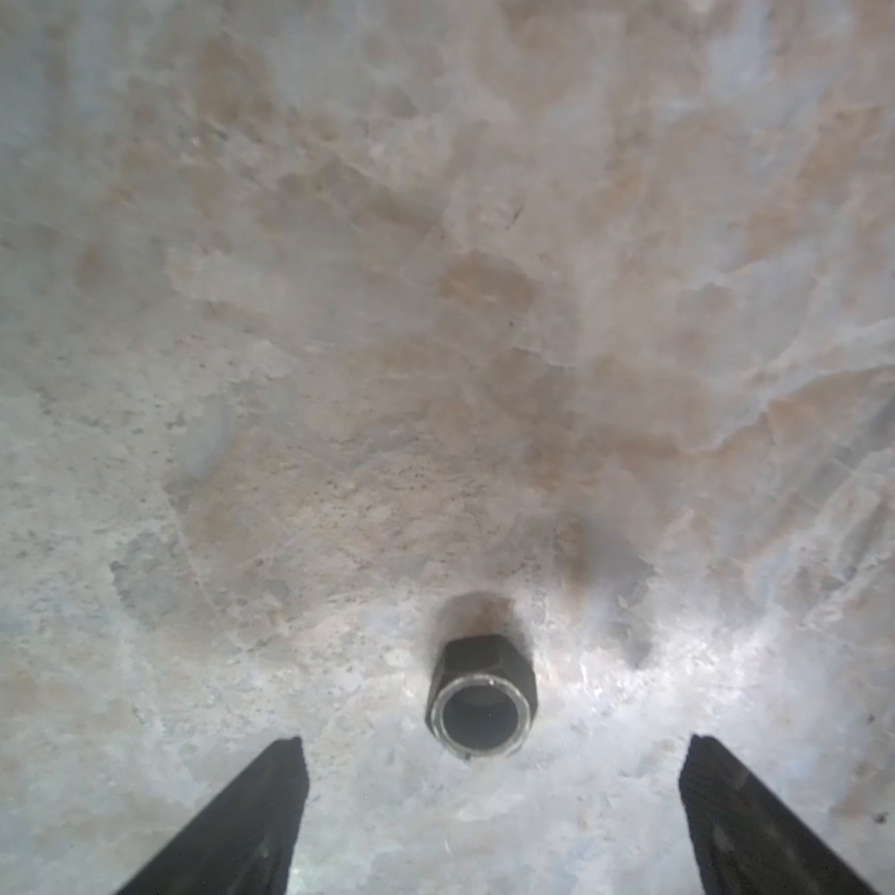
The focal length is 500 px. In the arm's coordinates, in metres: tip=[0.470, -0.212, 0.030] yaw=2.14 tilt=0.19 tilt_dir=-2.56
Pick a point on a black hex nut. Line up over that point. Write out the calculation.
Black hex nut: pixel (482, 710)
Going straight down, the gripper lands at: (491, 724)
Gap right in the picture: about -0.002 m
Gap up in the picture: about 0.001 m
Picture right, in the arm's axes = (cos(yaw), sin(yaw)) = (cos(2.14), sin(2.14)) = (-0.539, 0.842)
Picture up, in the arm's axes = (-sin(yaw), cos(yaw)) = (-0.842, -0.539)
Move = gap right * picture right + gap up * picture up = -0.002 * (-0.539, 0.842) + 0.001 * (-0.842, -0.539) = (0.000, -0.002) m
Goal = tip + move = (0.470, -0.212) + (0.000, -0.002) = (0.470, -0.214) m
Length of the move = sqrt(0.000^2 + (-0.002)^2) = 0.002 m
Already lined up (within 0.02 m)? 0.002 < 0.02, so yes
